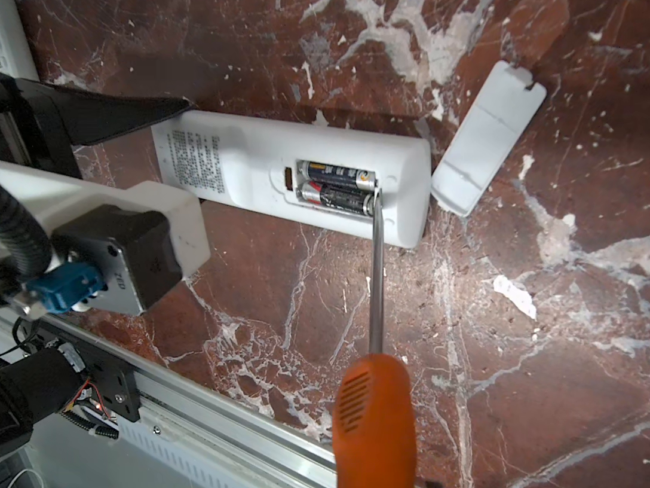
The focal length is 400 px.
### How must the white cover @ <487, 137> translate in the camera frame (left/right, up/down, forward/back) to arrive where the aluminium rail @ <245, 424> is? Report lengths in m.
left 0.161 meters / down 0.174 meters / forward 0.177 meters

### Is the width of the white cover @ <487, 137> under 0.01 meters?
no

